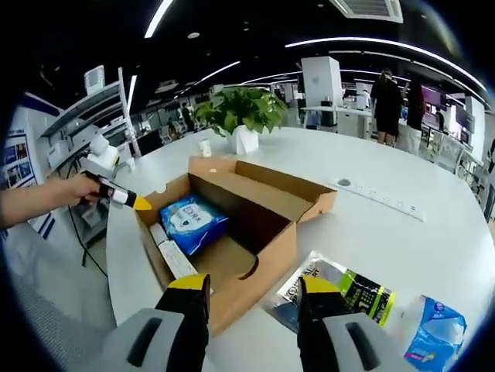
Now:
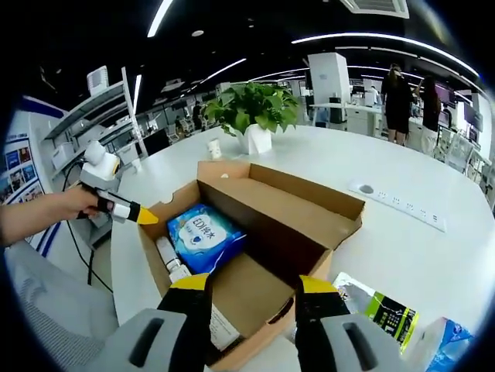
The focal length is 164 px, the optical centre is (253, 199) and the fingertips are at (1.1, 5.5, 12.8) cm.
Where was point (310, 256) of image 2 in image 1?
[279, 229]
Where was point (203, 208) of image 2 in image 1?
[192, 199]
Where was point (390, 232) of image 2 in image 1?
[363, 218]
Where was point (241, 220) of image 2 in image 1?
[225, 206]
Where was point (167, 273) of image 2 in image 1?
[158, 252]
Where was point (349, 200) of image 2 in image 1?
[323, 189]
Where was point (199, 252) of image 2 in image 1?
[187, 233]
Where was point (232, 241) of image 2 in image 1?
[215, 223]
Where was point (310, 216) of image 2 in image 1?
[287, 203]
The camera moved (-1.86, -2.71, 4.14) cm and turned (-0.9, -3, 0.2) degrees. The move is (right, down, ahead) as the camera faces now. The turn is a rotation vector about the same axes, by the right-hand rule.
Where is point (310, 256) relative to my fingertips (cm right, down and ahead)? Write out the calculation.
Match in image 1: (279, 229)
Lens distortion: too large to triangulate
Depth ≈ 16.9 cm
Right of the camera ≈ 6.4 cm
Down from the camera ≈ 6.5 cm
Offset = (right, down, depth) - fingertips = (6.4, 6.5, 16.9) - (1.1, 5.5, 12.8) = (5.3, 1.0, 4.1) cm
Would the fingertips close on that exact spot? no
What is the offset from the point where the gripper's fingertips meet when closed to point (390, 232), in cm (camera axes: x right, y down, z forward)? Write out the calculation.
Match in image 1: (363, 218)
Lens distortion: too large to triangulate
Depth ≈ 22.7 cm
Right of the camera ≈ 26.0 cm
Down from the camera ≈ 6.3 cm
Offset = (right, down, depth) - fingertips = (26.0, 6.3, 22.7) - (1.1, 5.5, 12.8) = (24.9, 0.8, 9.9) cm
Would the fingertips close on that exact spot? no
